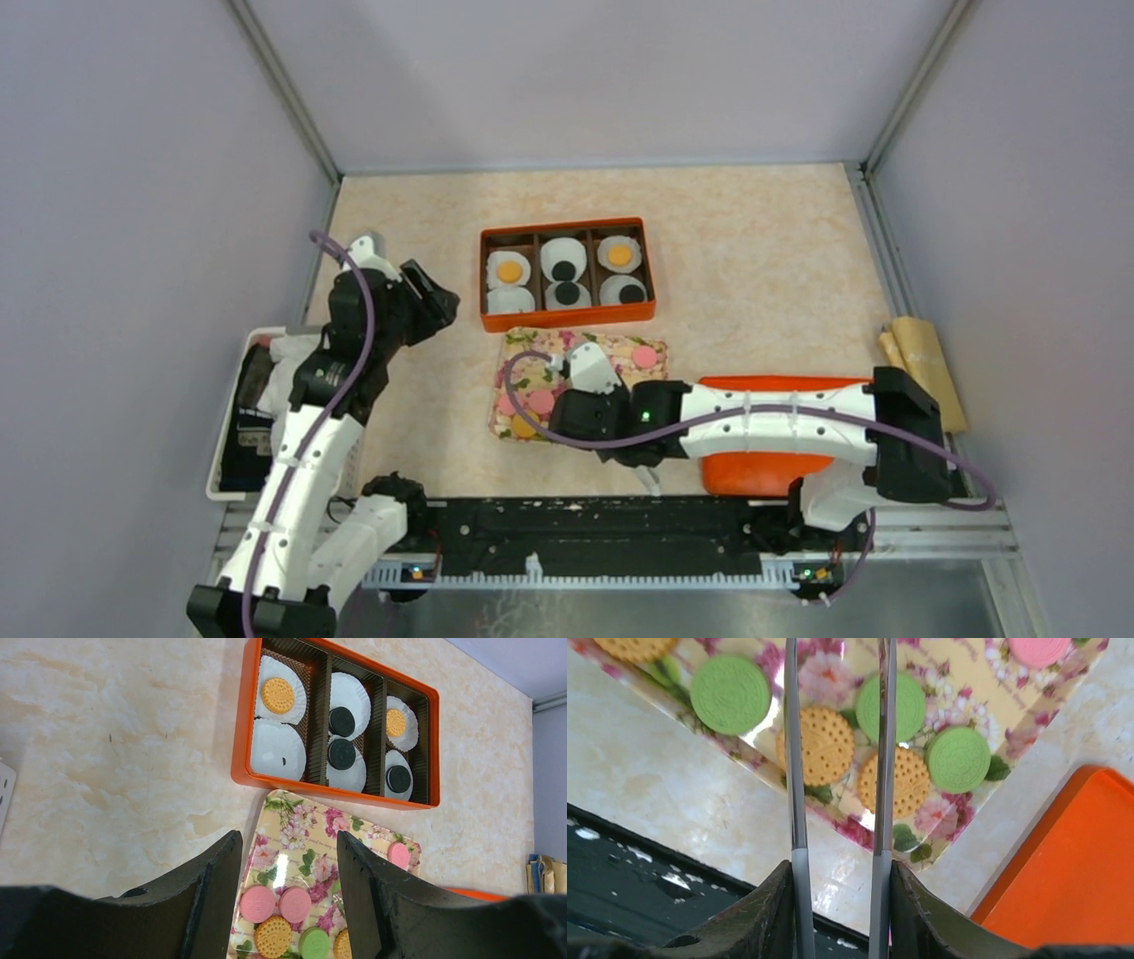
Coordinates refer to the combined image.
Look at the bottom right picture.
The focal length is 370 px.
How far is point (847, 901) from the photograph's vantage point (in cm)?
26.9

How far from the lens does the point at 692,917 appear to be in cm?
25.2

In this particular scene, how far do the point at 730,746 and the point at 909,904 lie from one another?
0.535ft

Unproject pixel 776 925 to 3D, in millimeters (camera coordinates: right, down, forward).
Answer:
(-17, 30, 87)

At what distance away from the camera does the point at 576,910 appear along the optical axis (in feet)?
0.781

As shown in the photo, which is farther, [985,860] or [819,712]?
[985,860]

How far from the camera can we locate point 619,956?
0.112 ft

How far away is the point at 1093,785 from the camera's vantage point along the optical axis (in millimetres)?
277

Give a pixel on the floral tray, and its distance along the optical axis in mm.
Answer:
(973, 669), 242 mm

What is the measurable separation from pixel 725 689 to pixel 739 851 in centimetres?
10.4

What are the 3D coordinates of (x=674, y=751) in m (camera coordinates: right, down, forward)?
(-0.108, -0.029, 0.230)

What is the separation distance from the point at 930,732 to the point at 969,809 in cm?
5.9

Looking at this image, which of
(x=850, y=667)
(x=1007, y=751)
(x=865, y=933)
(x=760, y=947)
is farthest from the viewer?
(x=865, y=933)

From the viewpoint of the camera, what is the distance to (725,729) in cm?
21.9

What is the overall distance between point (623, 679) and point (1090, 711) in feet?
0.990

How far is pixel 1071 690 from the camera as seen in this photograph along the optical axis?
242 mm

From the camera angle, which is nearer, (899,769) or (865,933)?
(899,769)

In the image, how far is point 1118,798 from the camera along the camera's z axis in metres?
0.283
